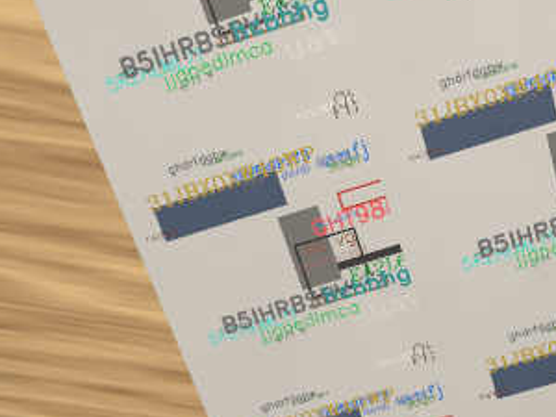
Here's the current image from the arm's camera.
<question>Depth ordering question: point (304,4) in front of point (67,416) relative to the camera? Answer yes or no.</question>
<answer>Yes.</answer>
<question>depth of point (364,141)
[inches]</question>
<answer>6.7 inches.</answer>
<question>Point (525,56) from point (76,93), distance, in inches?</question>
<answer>3.9 inches.</answer>
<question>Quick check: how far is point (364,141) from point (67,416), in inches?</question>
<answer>4.1 inches.</answer>
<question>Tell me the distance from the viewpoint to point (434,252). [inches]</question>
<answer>6.9 inches.</answer>
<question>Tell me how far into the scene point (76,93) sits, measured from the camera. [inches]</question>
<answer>6.7 inches.</answer>
